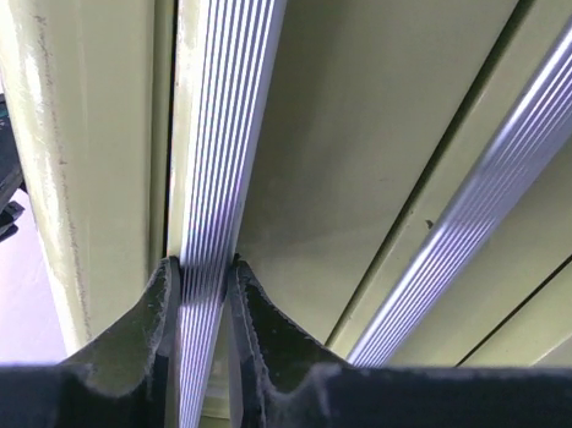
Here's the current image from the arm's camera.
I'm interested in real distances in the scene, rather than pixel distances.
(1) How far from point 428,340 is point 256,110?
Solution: 4.9in
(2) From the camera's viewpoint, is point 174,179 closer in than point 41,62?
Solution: no
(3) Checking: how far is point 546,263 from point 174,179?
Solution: 4.5in
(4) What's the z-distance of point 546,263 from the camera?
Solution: 6.5in
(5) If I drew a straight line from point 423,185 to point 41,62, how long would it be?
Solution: 3.6in
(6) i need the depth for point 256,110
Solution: 3.9in
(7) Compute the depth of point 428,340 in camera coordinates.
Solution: 7.6in
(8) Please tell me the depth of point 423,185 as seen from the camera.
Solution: 5.3in
